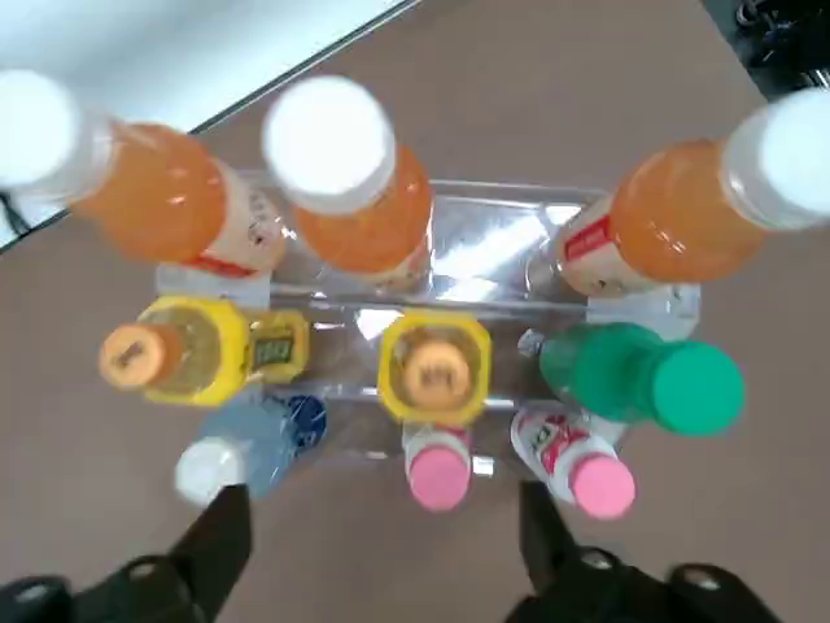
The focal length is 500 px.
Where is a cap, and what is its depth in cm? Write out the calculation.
Pixel: (327, 133)
Endpoints: (292, 85), (366, 204)
Span in pixels = √((366 − 292)² + (204 − 85)²) = 140 px
True span ≈ 4.2 cm
Depth = focal length × true span ÷ span in pixels = 500 × 4.2 ÷ 140 = 15.0 cm
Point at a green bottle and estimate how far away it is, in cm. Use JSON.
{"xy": [617, 369], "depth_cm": 28.9}
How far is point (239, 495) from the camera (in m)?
0.135
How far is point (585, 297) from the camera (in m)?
0.336
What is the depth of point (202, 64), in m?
0.556
